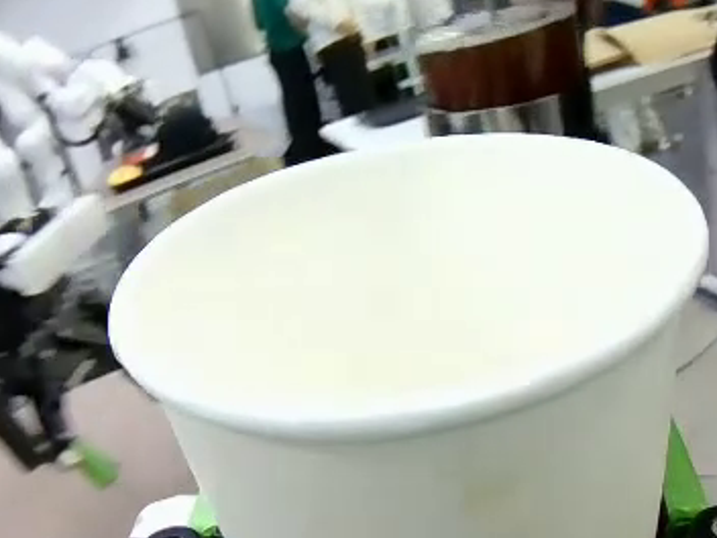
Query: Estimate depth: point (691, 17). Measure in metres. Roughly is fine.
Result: Maybe 1.73 m.
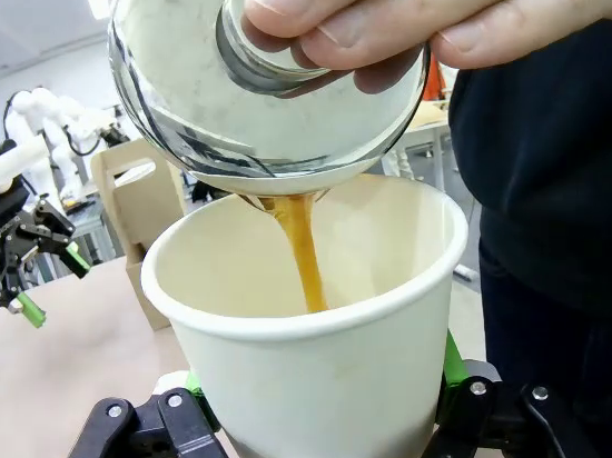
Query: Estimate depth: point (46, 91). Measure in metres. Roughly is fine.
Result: Maybe 1.72 m.
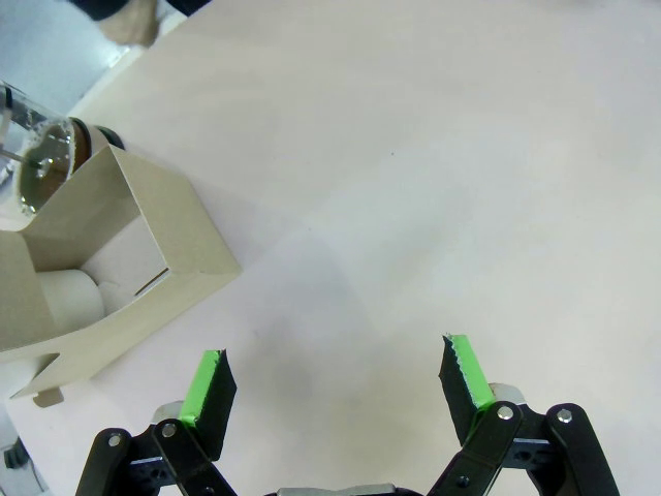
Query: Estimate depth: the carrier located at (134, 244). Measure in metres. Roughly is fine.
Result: Maybe 0.27 m.
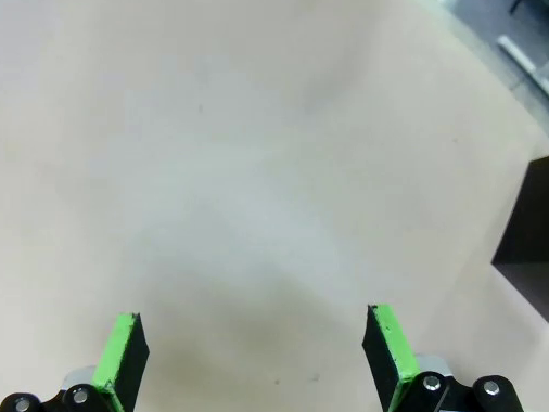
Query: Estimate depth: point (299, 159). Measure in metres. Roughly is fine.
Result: Maybe 0.27 m.
